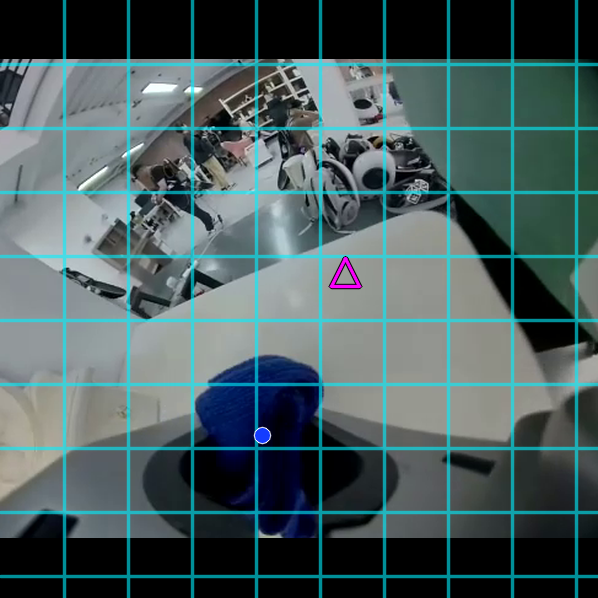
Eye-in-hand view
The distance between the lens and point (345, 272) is 0.155 meters.
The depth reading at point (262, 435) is 0.050 meters.
